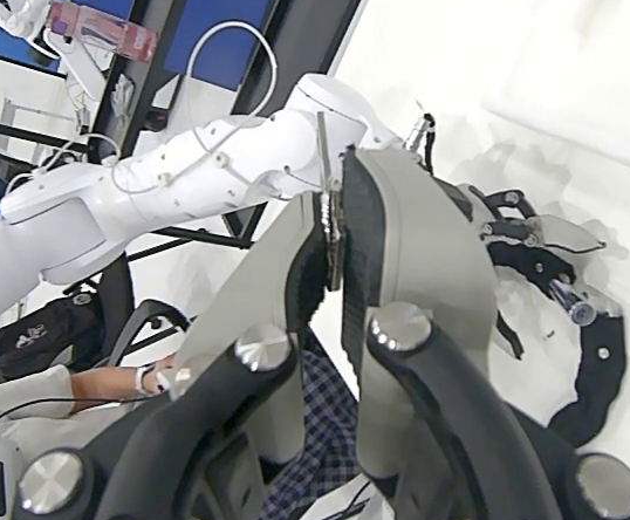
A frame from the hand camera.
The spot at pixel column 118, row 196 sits 53cm from the camera.
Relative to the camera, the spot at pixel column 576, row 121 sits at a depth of 42cm.
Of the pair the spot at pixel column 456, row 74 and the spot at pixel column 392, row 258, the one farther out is the spot at pixel column 456, row 74.
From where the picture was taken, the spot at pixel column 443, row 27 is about 60cm away.
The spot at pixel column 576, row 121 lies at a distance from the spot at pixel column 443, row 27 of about 25cm.
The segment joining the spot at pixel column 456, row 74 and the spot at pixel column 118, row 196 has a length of 37cm.
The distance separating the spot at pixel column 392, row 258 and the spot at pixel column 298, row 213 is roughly 3cm.
